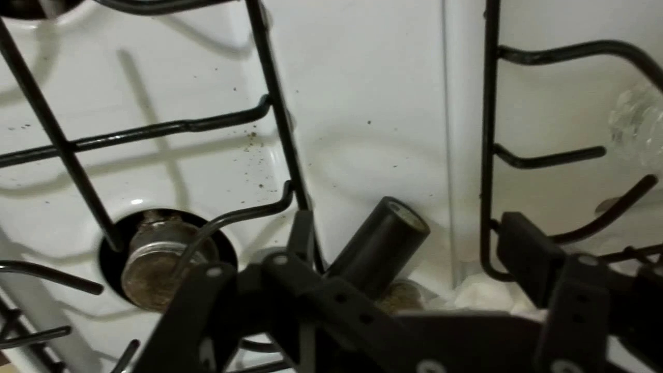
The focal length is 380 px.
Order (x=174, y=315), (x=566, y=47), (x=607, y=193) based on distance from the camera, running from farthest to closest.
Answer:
(x=607, y=193), (x=566, y=47), (x=174, y=315)

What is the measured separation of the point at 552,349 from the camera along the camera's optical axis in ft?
0.24

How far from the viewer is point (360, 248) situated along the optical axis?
25.4 cm

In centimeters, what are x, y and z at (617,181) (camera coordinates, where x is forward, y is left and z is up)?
(28.2, -20.9, 0.5)

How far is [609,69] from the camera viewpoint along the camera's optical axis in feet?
0.79

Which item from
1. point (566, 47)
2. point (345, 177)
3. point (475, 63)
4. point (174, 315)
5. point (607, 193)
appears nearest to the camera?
point (174, 315)

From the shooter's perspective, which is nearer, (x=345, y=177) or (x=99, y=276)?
(x=345, y=177)

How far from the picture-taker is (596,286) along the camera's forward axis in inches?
3.87

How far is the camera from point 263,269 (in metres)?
0.12

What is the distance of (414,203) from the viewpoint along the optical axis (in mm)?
271

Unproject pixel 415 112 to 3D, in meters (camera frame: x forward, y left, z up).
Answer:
(0.240, -0.051, 0.048)

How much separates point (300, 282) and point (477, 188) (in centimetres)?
20.0

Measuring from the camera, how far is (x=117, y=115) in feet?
0.79

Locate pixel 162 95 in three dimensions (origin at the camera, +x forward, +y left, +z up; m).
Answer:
(0.237, 0.108, 0.058)

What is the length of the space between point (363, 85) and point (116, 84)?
0.15 m

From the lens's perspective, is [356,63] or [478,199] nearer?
[356,63]

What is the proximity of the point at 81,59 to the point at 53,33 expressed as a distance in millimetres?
18

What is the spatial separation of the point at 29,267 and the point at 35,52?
0.13 m

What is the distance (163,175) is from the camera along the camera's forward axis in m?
0.26

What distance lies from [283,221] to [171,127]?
0.12m

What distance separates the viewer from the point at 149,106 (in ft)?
0.79

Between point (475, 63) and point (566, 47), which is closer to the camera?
point (566, 47)

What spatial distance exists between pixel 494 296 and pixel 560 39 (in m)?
0.19
